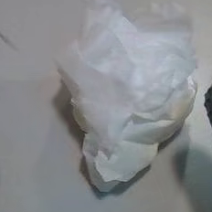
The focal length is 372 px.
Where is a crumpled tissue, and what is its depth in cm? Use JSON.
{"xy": [132, 87], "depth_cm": 11.6}
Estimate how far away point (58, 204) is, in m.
0.124
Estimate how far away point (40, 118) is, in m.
0.153
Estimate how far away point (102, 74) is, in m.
0.120
